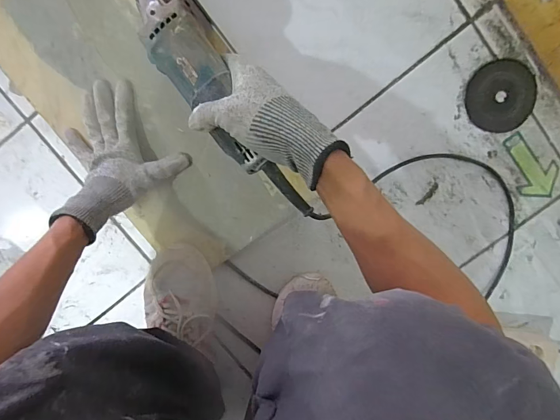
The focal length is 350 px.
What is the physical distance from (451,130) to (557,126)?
15.4cm

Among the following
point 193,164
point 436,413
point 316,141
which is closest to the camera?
point 436,413

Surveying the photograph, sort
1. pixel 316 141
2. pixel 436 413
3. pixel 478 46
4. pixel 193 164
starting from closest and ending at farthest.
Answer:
pixel 436 413, pixel 316 141, pixel 193 164, pixel 478 46

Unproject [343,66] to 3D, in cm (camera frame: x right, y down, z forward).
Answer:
(9.2, -21.3, 53.9)

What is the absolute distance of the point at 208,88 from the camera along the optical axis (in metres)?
0.371

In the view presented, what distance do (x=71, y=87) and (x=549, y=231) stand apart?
0.755m

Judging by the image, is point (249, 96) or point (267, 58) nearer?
point (249, 96)

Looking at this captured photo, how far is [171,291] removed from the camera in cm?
49.6

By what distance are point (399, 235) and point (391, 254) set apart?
0.77 inches

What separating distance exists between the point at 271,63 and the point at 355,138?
0.168 meters

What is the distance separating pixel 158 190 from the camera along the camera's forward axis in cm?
51.3

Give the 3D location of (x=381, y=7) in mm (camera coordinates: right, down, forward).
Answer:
(144, -291, 530)

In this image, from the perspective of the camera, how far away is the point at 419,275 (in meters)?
0.331

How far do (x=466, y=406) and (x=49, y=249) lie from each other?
0.388 metres

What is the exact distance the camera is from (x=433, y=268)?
0.334 metres

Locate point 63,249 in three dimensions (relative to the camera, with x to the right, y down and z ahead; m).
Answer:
(-0.239, 0.044, 0.369)

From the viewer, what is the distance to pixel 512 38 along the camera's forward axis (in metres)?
0.545

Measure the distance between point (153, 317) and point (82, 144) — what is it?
27.4 cm

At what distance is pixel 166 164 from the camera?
1.558 ft

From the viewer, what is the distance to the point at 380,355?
142 millimetres

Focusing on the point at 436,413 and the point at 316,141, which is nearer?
the point at 436,413

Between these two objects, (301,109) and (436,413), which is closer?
(436,413)

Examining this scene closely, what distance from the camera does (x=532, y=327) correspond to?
23.79 inches
